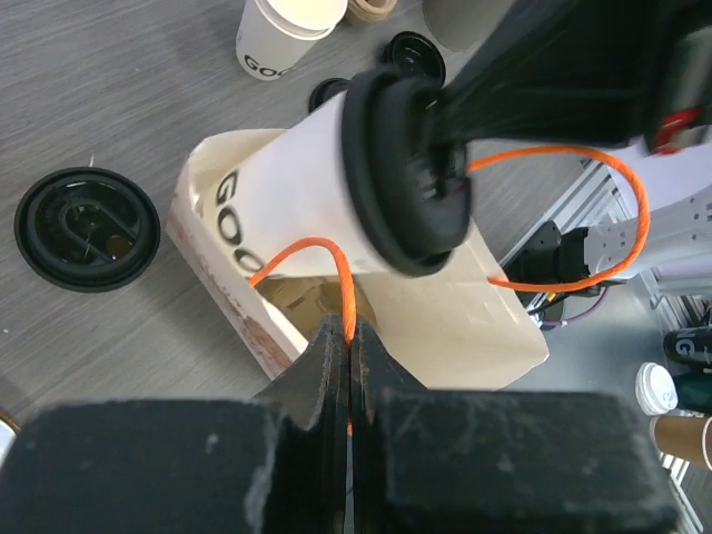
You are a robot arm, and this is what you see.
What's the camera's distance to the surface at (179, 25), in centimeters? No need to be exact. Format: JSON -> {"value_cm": 46}
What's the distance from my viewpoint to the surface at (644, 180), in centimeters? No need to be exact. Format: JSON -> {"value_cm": 79}
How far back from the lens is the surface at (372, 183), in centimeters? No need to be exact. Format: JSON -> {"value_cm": 15}
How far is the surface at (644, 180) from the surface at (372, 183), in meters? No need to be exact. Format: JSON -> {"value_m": 0.83}
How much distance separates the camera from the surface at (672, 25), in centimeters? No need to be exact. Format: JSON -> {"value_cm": 13}
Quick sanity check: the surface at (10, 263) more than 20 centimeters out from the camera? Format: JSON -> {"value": true}
